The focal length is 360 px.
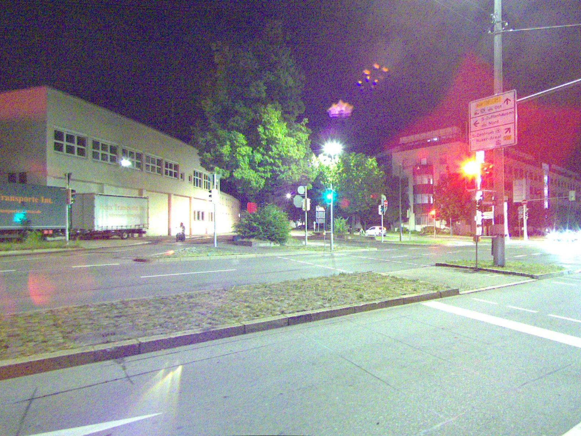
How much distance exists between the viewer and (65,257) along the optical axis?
43.1 ft

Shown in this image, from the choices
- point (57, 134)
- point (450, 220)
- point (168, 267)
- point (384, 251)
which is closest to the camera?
point (168, 267)

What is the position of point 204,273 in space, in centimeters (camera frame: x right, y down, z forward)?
(-242, 149, 995)

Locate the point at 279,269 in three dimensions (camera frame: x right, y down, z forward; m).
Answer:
(-0.34, 1.52, 11.01)

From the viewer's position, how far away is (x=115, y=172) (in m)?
33.7

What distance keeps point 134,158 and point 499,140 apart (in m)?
33.7

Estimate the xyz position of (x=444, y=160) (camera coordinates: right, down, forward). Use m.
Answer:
(28.22, -10.15, 67.42)

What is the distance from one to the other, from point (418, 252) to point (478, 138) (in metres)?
7.08

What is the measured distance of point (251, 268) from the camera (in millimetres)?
11052

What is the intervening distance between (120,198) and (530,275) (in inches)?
1151

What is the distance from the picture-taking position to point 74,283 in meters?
7.79

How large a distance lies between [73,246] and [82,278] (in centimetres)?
1400

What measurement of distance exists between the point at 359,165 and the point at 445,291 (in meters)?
31.9

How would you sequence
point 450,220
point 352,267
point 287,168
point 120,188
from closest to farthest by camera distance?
1. point 352,267
2. point 287,168
3. point 120,188
4. point 450,220

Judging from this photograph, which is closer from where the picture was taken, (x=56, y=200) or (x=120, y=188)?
(x=56, y=200)

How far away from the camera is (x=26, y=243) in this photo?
689 inches

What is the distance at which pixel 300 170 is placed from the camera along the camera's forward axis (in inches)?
1072

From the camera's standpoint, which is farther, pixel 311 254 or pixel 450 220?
pixel 450 220

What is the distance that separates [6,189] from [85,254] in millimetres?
11800

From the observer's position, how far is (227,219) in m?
68.8

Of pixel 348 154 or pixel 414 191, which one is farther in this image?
pixel 414 191

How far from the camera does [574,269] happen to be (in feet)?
41.0

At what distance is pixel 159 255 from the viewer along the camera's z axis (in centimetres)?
1325
